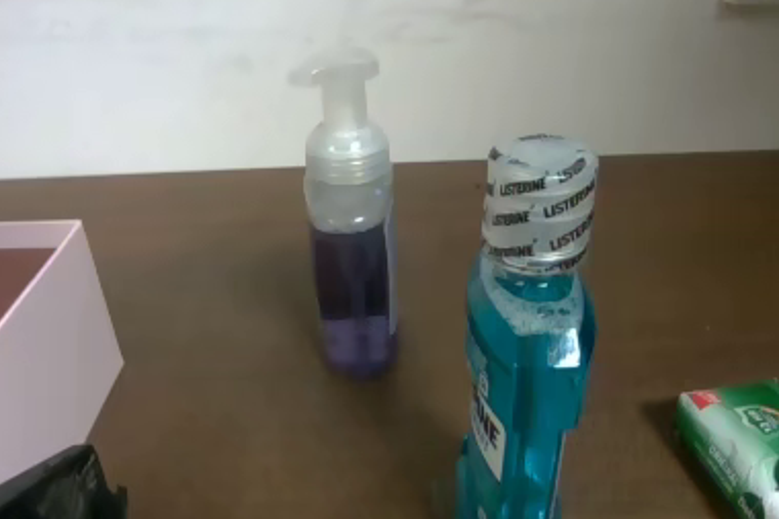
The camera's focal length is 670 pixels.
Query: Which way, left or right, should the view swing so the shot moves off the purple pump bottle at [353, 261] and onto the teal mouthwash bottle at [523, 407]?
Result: Right
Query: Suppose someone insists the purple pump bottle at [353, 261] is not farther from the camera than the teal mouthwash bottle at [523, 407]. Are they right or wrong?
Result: Wrong
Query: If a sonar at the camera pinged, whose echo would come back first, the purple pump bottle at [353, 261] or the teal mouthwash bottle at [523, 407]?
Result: The teal mouthwash bottle
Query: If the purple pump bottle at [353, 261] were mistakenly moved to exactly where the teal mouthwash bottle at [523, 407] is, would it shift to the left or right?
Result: Right
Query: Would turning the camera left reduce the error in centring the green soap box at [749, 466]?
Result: No
